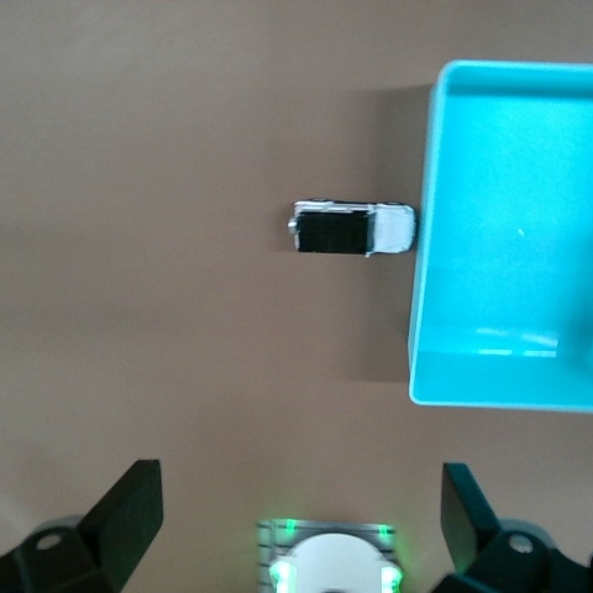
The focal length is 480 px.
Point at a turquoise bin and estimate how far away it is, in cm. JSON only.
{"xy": [572, 172], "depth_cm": 48.7}
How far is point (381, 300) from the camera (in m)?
0.547
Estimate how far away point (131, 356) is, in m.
0.585
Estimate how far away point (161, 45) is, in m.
0.465
